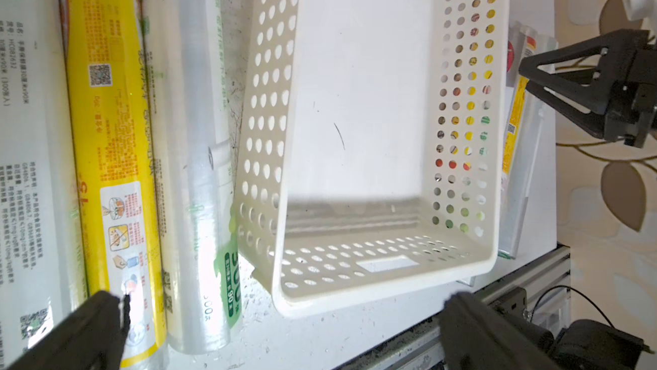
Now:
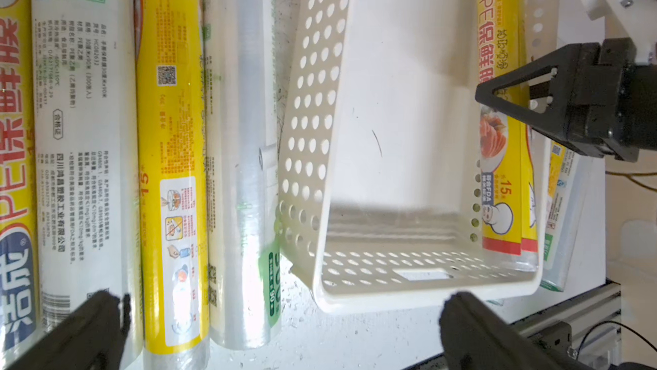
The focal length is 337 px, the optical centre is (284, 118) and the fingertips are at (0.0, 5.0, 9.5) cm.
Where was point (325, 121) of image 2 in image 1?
[280, 122]
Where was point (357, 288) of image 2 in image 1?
[318, 287]
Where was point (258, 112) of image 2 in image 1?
[206, 109]
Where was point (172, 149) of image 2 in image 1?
[112, 154]
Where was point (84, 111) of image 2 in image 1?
[2, 121]
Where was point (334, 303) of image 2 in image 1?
[294, 306]
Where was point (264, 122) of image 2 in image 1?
[212, 119]
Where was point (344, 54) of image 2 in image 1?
[295, 53]
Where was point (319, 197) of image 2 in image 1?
[276, 200]
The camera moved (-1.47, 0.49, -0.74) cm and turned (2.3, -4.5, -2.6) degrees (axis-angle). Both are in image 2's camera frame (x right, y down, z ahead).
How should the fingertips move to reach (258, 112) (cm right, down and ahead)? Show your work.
Same point in image 1: (206, 109)
Lens distortion: small
With the camera's turn undone = (206, 109) rotated by (-2.3, 4.5, 2.6) degrees = (234, 120)
Disparity in x = 234 − 258 = -24 px
Pixels from centre = 234 − 284 = -50 px
Depth = (focal length × move right − pixels from centre × move ahead) / disparity = (337 × (-1.47) − (-50) × (-0.74)) / (-24) = (-495.39 − 37) / (-24) = -532.39 / (-24) = 22.2 cm
Right of the camera = (x − centre x) × depth / focal length = (258 − 284) × 22.2 / 337 = -1.7 cm
Down from the camera = (y − centre y) × depth / focal length = (112 − 118) × 22.2 / 337 = -0.4 cm
Offset = (right, down, depth) − fingertips = (-1.7, -0.4, 22.2) − (0.0, 5.0, 9.5) = (-1.7, -5.4, 12.7) cm
Between the fingers? no
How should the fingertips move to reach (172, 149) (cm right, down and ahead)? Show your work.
Same point in image 1: (112, 154)
Lens distortion: small
With the camera's turn undone = (112, 154) rotated by (-2.3, 4.5, 2.6) degrees = (142, 159)
Disparity in x = 142 − 172 = -30 px
Pixels from centre = 142 − 284 = -142 px
Depth = (focal length × move right − pixels from centre × move ahead) / disparity = (337 × (-1.47) − (-142) × (-0.74)) / (-30) = (-495.39 − 105.08) / (-30) = -600.47 / (-30) = 20.0 cm
Right of the camera = (x − centre x) × depth / focal length = (172 − 284) × 20.0 / 337 = -6.6 cm
Down from the camera = (y − centre y) × depth / focal length = (149 − 118) × 20.0 / 337 = 1.8 cm
Offset = (right, down, depth) − fingertips = (-6.6, 1.8, 20.0) − (0.0, 5.0, 9.5) = (-6.6, -3.2, 10.5) cm
Between the fingers? no
